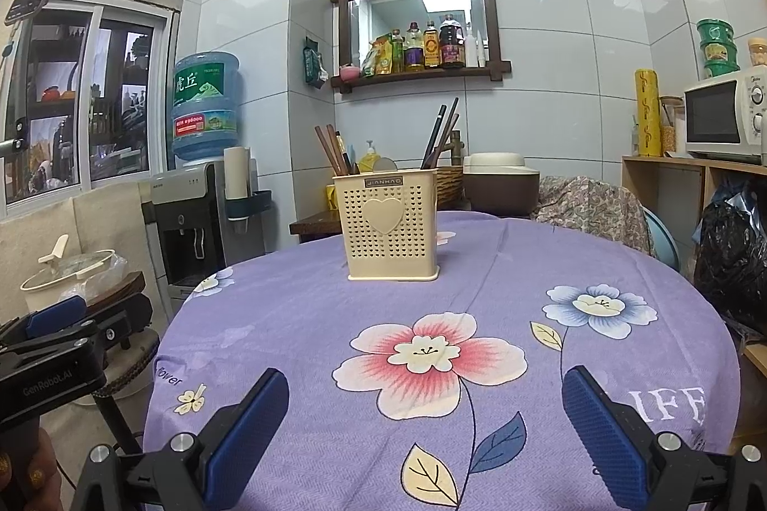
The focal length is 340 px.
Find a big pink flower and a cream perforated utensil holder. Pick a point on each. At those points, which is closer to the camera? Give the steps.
Big pink flower: pixel (413, 366), depth ~ 28.7 cm
Cream perforated utensil holder: pixel (389, 210), depth ~ 45.8 cm
Compare the depths: 28.7 < 45.8
Answer: big pink flower
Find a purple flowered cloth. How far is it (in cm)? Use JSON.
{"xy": [425, 489], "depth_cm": 16.5}
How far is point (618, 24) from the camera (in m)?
1.056
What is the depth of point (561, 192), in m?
0.980
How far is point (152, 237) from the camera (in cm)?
95.1
